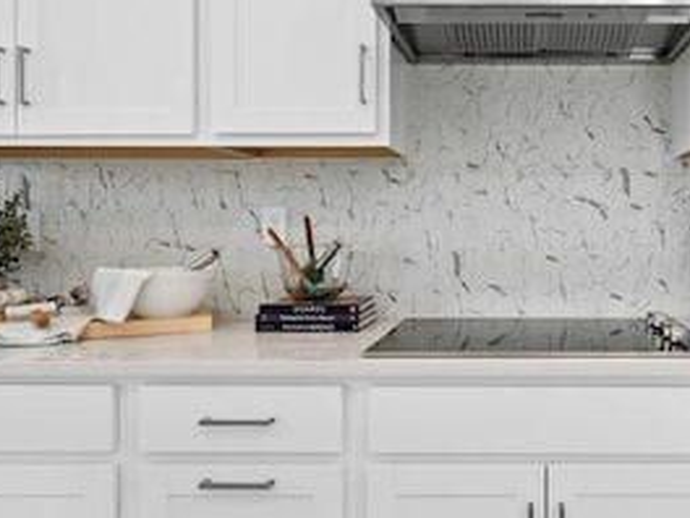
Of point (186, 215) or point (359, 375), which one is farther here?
point (186, 215)

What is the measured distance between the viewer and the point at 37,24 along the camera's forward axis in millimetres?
2383

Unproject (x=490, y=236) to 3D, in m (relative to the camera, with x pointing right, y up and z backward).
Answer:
(0.40, 0.06, -2.62)

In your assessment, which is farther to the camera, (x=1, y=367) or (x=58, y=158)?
(x=58, y=158)

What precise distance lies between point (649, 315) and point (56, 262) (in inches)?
64.7

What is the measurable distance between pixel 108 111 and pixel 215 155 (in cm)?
34

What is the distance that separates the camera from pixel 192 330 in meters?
2.43

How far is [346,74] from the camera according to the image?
7.45ft

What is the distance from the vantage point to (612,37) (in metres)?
2.27

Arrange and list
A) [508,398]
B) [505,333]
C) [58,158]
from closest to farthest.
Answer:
[508,398] → [505,333] → [58,158]

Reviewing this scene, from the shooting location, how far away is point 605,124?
2.55 meters

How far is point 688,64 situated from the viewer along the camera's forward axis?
2.25 metres

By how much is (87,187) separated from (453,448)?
142 centimetres

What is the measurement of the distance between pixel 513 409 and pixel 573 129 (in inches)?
39.7

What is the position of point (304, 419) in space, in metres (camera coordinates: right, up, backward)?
(-0.07, -0.32, -1.95)

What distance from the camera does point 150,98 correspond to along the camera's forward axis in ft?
7.72

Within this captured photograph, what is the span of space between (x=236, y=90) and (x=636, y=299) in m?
1.19

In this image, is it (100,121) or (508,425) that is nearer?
(508,425)

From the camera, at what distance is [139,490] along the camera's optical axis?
2018mm

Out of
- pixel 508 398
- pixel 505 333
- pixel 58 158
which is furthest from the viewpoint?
pixel 58 158

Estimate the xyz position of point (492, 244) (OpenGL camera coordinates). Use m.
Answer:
(0.41, 0.04, -2.62)

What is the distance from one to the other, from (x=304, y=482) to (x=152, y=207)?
112 cm

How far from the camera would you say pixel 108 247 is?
9.22 ft
